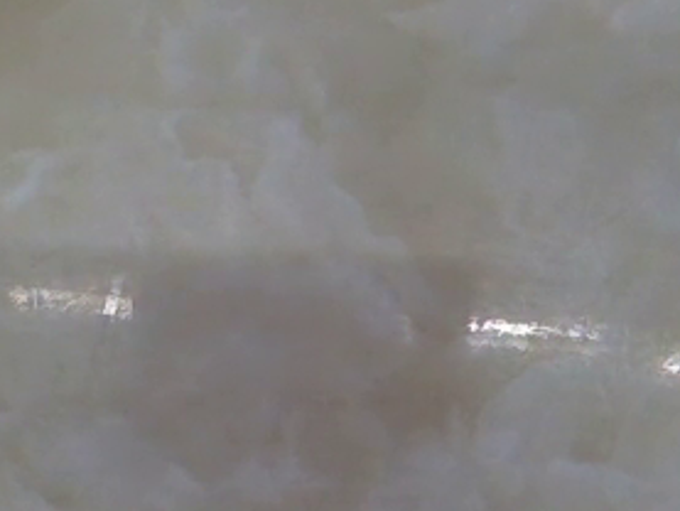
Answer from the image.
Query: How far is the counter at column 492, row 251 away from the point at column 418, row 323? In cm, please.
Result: around 2.4 centimeters
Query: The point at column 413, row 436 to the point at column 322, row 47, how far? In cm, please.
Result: around 9.6 centimeters
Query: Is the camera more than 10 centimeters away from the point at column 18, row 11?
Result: yes
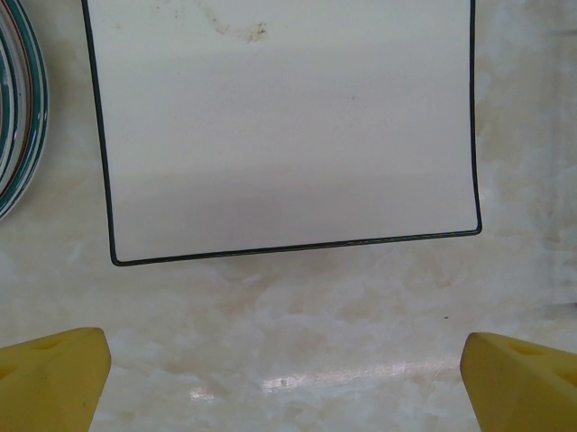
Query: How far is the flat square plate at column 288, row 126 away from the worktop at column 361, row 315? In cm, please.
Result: around 14.2 centimeters
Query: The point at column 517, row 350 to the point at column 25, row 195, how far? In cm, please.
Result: around 26.6 centimeters
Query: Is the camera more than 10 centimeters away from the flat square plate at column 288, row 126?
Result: yes
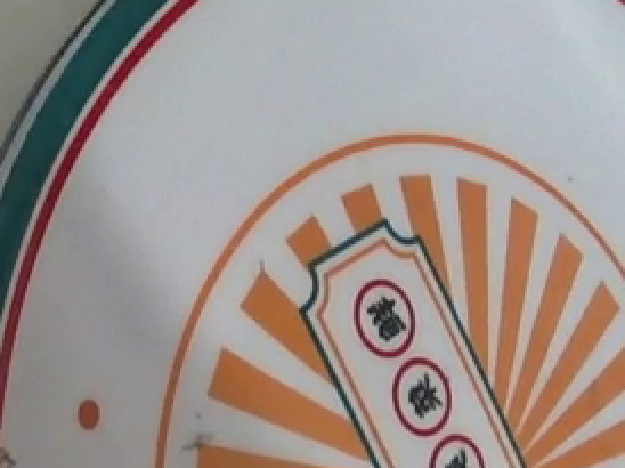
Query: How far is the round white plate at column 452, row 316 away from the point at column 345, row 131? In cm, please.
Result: around 3.5 centimeters
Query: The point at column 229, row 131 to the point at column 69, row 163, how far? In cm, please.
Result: around 2.7 centimeters
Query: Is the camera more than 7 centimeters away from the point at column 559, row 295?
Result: yes
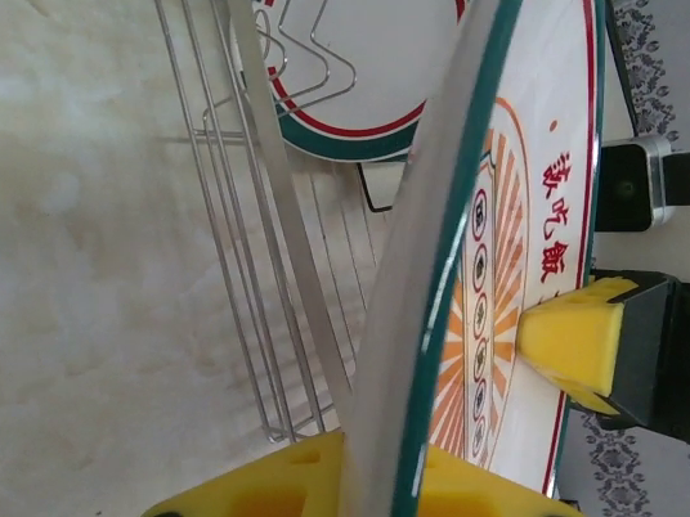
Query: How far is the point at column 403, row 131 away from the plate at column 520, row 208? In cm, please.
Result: around 20.5 centimeters
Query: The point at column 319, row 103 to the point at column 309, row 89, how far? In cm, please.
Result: around 1.3 centimeters
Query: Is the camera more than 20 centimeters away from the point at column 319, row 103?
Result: yes
